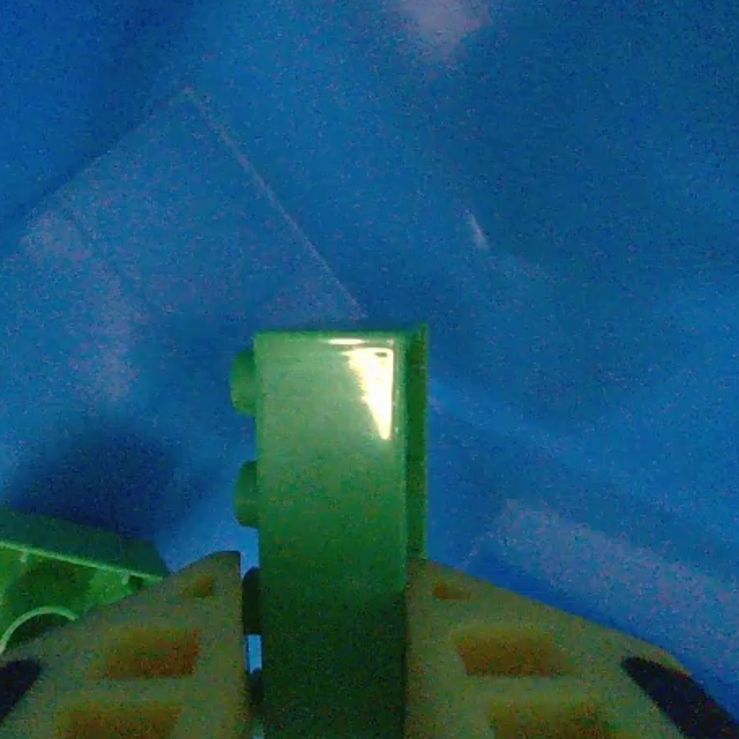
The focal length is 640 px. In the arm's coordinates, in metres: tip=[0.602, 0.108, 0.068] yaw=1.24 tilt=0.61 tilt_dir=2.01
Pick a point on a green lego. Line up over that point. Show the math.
Green lego: pixel (340, 496)
Spot straight below the gripper: (326, 591)
Offset right in the picture ≈ -0.005 m (as if seen from straight overhead; perspective puts the point's pixel right of the landing spot)
Offset up in the picture ≈ 0.018 m
Picture right, in the arm's axes = (cos(yaw), sin(yaw)) = (cos(1.24), sin(1.24)) = (0.325, 0.946)
Picture up, in the arm's axes = (-sin(yaw), cos(yaw)) = (-0.946, 0.325)
Move = offset right × picture right + offset up × picture up = -0.005 × (0.325, 0.946) + 0.018 × (-0.946, 0.325) = (-0.019, 0.001) m
New position = tip + move = (0.602, 0.108) + (-0.019, 0.001) = (0.583, 0.109) m
Length of the move = √((-0.019)² + 0.001²) = 0.019 m
Lined up already (within 0.02 m)? 0.019 < 0.02, so yes
